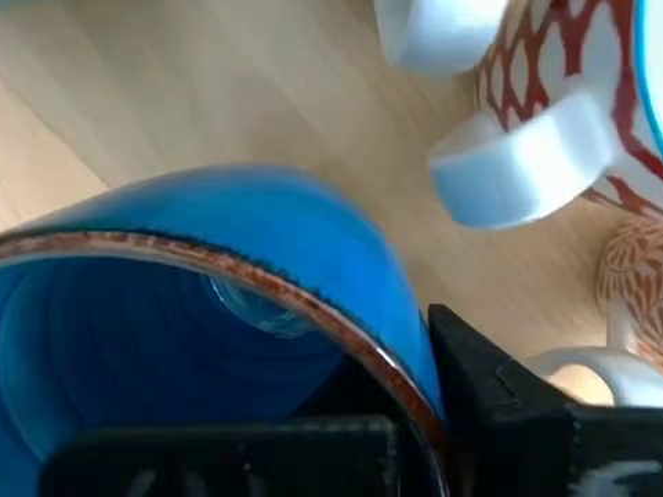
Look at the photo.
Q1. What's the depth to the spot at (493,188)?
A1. approximately 9 cm

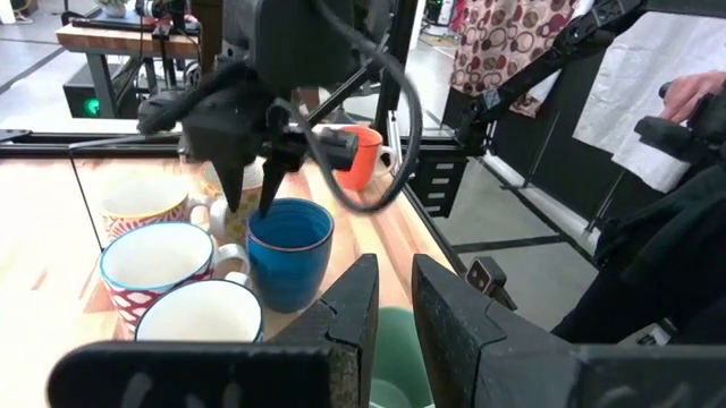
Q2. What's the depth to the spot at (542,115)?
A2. approximately 259 cm

